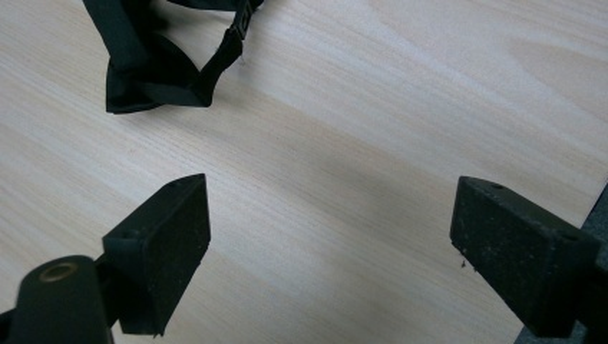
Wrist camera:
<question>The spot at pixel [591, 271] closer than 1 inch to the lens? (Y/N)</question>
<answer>N.</answer>
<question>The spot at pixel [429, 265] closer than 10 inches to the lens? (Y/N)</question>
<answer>Y.</answer>
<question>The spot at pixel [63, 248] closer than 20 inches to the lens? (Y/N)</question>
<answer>Y.</answer>
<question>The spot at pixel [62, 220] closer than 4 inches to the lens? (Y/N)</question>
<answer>N.</answer>
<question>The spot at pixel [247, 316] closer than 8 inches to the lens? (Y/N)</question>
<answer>Y.</answer>
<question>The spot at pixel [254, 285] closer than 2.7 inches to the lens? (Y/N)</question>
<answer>N.</answer>
